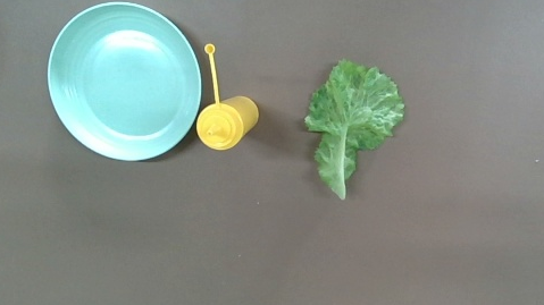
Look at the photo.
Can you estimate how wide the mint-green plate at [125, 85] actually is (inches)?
approximately 7.7 inches
